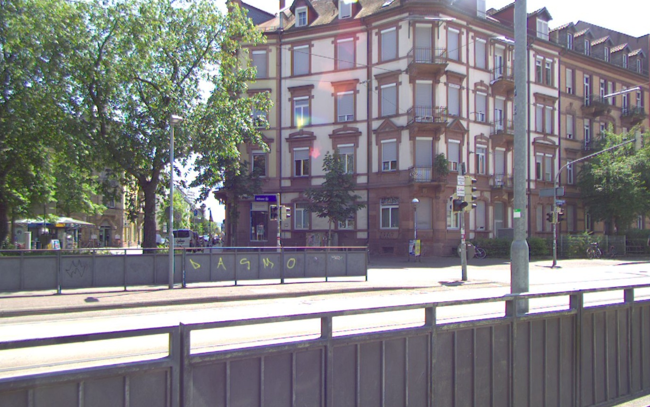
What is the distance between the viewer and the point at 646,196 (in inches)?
1361

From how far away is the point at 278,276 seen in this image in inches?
509

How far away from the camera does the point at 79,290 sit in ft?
32.1

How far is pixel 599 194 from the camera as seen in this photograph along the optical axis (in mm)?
36885

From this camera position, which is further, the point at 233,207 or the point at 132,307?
the point at 233,207

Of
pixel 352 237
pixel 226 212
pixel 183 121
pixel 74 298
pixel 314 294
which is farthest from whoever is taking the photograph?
pixel 226 212

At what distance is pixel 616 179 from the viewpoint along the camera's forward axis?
34.2 metres

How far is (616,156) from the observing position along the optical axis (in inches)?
1388

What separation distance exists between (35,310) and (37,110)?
1275cm

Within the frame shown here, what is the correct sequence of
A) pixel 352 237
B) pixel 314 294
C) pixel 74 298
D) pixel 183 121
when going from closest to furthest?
pixel 74 298 → pixel 314 294 → pixel 183 121 → pixel 352 237

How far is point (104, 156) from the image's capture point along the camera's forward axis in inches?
693

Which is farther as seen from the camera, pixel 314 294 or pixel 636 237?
pixel 636 237

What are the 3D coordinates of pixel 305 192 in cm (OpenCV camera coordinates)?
(-128, -67, 2947)

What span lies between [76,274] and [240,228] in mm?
24059

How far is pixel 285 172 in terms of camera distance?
34.3 meters

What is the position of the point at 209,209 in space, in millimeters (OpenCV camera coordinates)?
(-7493, 368, 29548)

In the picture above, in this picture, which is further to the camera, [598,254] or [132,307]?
[598,254]

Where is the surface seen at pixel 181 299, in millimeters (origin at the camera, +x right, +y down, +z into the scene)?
(-3043, 1949, 9475)

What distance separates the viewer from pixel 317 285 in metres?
11.5

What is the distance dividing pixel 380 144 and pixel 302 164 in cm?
875

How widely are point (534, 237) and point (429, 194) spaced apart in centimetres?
718

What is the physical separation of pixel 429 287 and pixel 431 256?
1584 cm

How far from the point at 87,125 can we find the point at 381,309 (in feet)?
46.7
